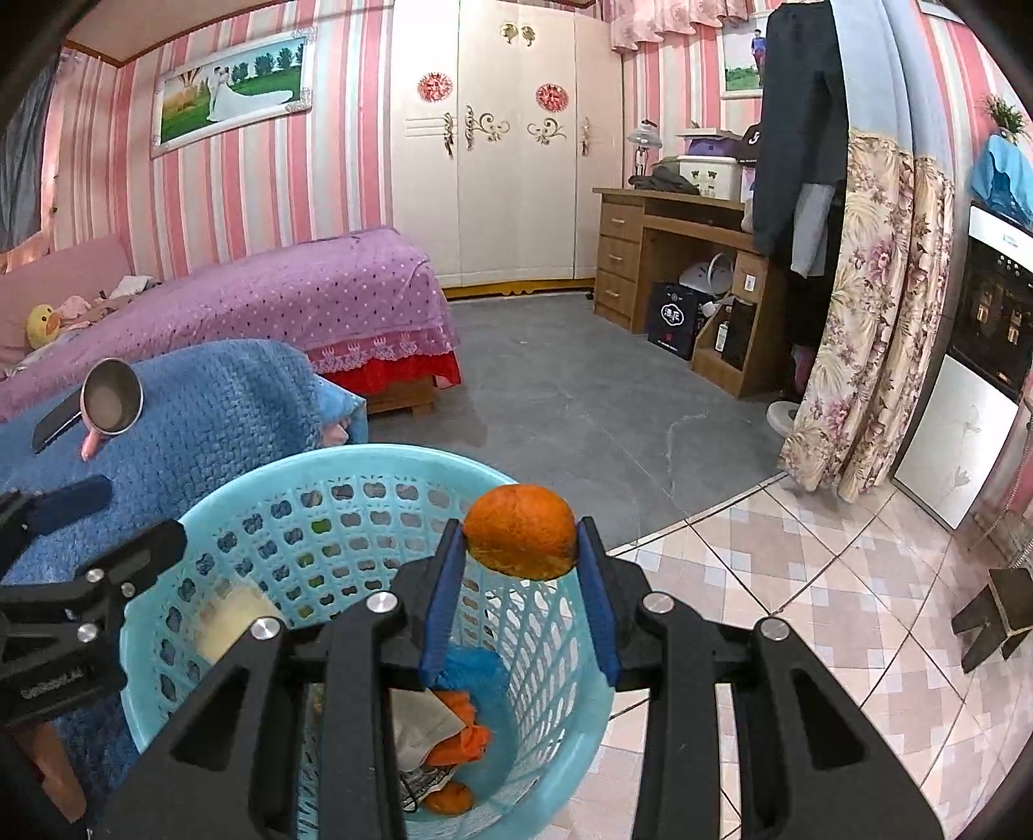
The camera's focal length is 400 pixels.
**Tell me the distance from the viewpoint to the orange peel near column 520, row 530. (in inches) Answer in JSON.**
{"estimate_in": 4.2}

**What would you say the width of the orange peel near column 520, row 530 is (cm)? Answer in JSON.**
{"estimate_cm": 3.3}

